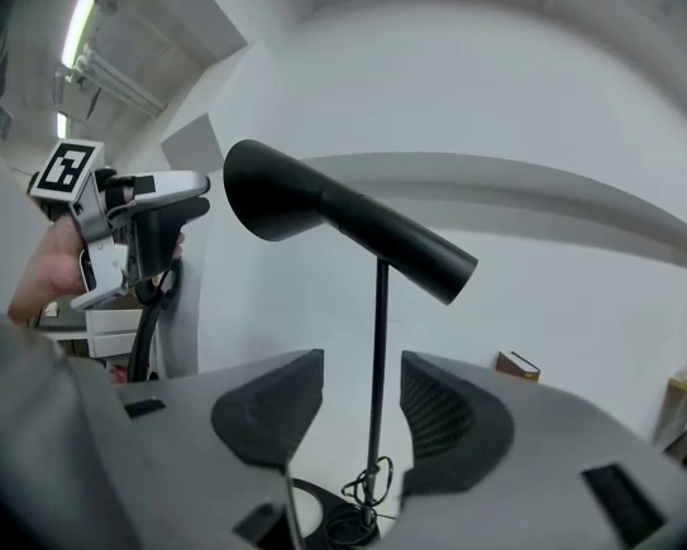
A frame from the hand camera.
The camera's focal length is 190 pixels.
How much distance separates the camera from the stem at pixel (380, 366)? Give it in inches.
6.3 in.
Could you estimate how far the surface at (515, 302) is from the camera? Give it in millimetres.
429 mm.
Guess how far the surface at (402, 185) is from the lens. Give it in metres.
0.557 m.
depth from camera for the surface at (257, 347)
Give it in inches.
28.3 in.
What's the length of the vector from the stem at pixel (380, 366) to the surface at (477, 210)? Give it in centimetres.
55.8 cm.
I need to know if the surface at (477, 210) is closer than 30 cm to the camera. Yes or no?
No.
